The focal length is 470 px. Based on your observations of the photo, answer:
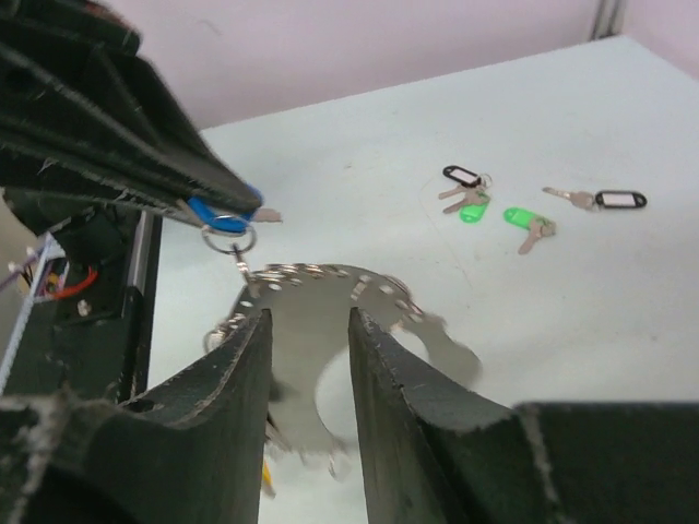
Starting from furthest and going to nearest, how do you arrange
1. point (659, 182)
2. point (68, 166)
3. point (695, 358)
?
point (659, 182), point (695, 358), point (68, 166)

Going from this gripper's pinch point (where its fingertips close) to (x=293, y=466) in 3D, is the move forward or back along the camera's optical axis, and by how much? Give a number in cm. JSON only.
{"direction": "forward", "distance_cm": 20.2}

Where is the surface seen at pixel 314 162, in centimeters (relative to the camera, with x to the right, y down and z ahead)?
(-4.7, -12.9, 60.7)

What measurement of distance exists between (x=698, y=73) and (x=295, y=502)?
27.71 inches

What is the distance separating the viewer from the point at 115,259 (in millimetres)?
507

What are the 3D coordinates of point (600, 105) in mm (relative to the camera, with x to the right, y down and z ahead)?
(316, -199, 619)

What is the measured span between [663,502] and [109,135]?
150 millimetres

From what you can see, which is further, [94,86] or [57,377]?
[57,377]

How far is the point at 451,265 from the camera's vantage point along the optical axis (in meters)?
0.467

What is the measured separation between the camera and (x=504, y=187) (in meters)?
0.535

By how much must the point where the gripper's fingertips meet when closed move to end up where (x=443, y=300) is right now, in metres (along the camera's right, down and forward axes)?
(0.099, 0.018, 0.292)

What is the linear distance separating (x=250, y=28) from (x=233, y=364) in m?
0.695

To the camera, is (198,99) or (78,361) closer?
(78,361)

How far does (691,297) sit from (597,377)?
120 millimetres

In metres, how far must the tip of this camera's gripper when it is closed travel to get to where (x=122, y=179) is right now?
0.075

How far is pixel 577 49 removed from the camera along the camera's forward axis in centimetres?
71.9

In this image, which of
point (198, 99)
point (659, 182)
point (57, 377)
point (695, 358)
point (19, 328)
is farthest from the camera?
point (198, 99)

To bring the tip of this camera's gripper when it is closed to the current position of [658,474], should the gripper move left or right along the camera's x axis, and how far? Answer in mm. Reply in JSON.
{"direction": "right", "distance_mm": 33}

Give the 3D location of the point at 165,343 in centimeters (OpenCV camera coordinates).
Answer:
(-17.7, 7.8, 43.8)

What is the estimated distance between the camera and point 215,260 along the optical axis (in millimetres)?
507

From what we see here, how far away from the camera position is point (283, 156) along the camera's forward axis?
62.2 centimetres

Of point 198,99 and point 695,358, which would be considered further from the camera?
point 198,99

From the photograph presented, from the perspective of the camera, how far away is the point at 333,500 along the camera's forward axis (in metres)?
0.333

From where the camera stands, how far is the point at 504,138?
1.956 feet

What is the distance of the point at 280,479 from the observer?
1.134 feet

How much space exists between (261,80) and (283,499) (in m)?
0.614

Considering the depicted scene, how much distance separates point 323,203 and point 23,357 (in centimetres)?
35.2
